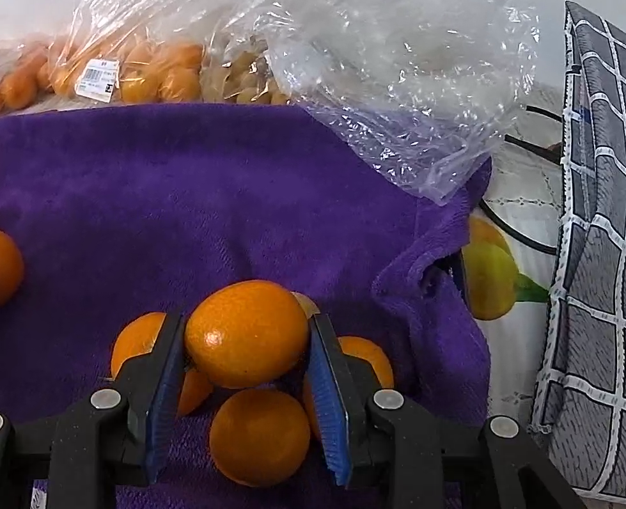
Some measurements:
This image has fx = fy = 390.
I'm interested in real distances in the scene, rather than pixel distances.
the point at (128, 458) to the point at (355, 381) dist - 5.5 cm
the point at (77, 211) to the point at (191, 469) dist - 16.6 cm
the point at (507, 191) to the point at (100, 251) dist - 23.9 cm
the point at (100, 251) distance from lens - 18.6 cm
